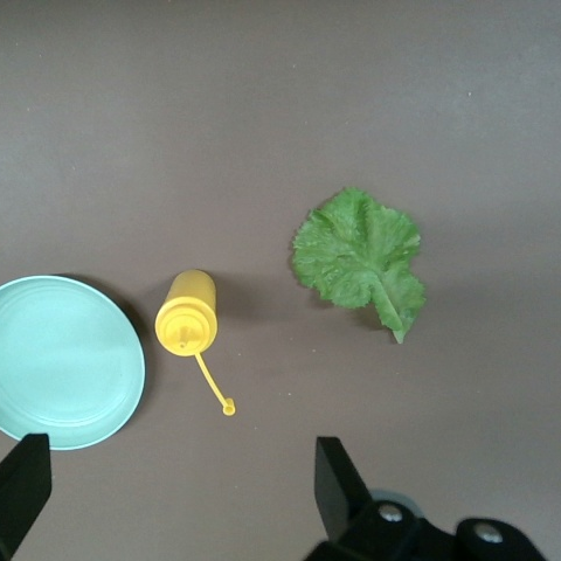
**Question:** Listing the leaf and the yellow squeeze bottle at x=186, y=316 by position from left to right, someone accidentally reversed the order. Which ended up last, the yellow squeeze bottle at x=186, y=316 or the leaf?
[a] the leaf
[b] the yellow squeeze bottle
**Answer:** b

**Question:** In pixel coordinates, is x of the leaf minus x of the yellow squeeze bottle at x=186, y=316 negative or positive?
[a] positive
[b] negative
**Answer:** a

